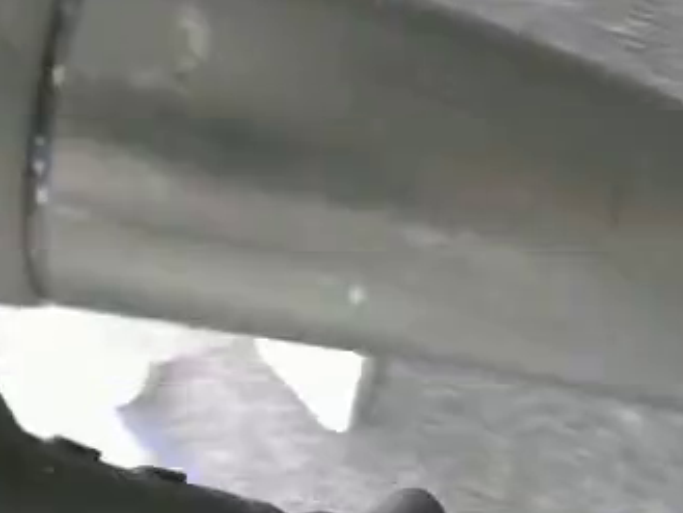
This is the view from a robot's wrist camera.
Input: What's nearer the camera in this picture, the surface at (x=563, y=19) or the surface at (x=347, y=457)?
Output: The surface at (x=563, y=19).
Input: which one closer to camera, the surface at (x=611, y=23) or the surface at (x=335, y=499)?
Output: The surface at (x=611, y=23).
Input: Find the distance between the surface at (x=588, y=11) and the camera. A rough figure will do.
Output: Approximately 1.09 metres.
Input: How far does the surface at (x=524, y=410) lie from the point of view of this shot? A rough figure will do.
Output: Approximately 1.15 metres.
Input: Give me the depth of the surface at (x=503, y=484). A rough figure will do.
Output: Approximately 1.17 metres.
